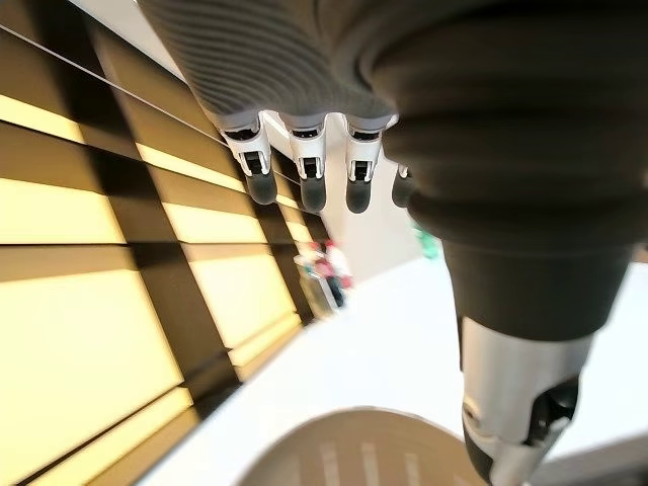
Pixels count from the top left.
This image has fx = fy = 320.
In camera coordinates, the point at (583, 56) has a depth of 4cm.
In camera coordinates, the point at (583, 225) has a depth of 5cm.
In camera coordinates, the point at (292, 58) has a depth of 7cm.
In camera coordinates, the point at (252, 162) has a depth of 16cm.
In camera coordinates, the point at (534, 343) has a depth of 6cm.
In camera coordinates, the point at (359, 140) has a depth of 15cm.
